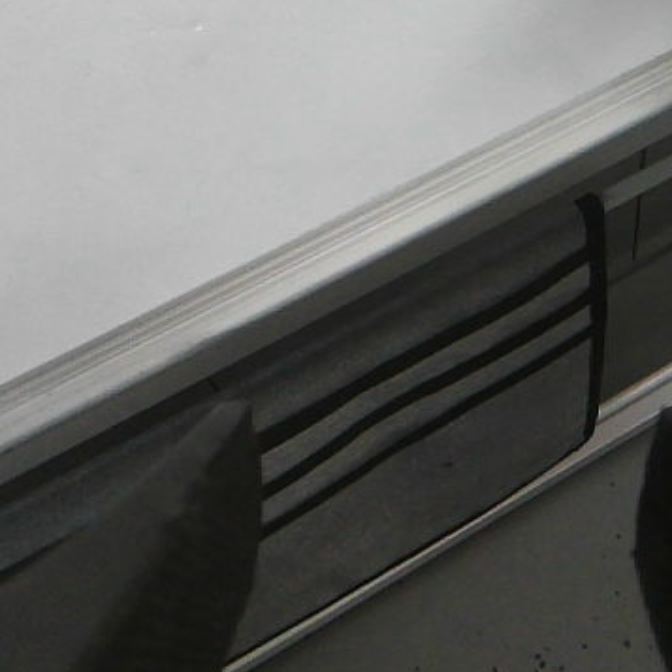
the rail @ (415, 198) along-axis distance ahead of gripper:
8.1 in.
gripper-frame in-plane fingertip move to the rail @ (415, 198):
0.4 in left, 1.5 in down.
